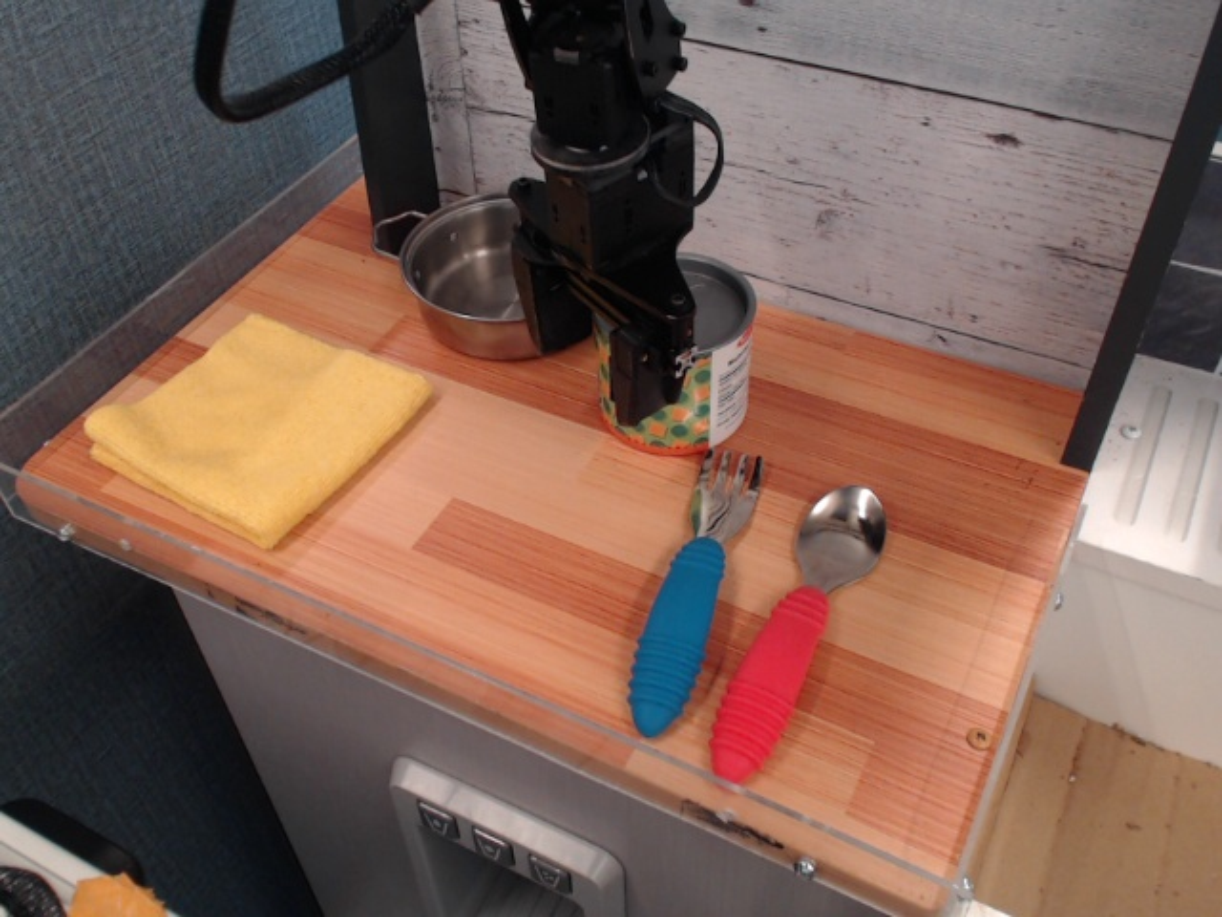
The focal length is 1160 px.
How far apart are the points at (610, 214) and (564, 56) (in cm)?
5.7
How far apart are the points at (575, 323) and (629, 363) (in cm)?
7.3
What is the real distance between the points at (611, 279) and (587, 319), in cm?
7.9
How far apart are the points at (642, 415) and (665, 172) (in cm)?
8.8
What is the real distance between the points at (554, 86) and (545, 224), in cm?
6.8
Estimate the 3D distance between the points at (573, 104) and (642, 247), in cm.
6.3
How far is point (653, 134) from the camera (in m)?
0.382
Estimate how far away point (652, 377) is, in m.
0.411
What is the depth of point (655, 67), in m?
0.364
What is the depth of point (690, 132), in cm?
39.1
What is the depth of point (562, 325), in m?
0.469
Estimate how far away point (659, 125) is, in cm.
38.4
